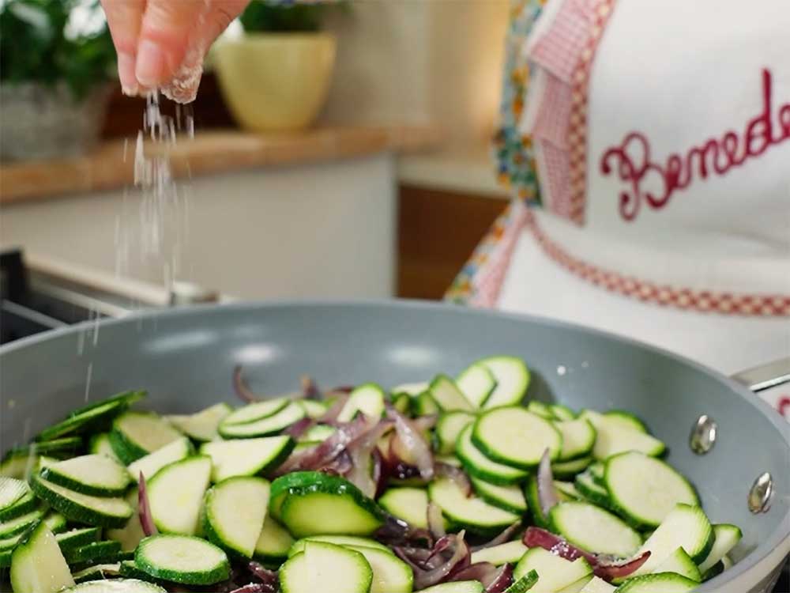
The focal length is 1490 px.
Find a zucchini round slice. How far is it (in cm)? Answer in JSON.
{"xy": [83, 505], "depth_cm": 59.4}
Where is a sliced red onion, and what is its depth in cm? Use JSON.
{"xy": [575, 553], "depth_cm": 57.9}
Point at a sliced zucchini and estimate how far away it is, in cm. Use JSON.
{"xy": [91, 416], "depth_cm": 66.0}
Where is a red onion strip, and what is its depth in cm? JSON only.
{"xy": [144, 508], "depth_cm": 60.9}
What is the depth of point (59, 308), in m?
0.88
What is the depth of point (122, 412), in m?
0.68
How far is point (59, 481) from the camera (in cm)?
60.5
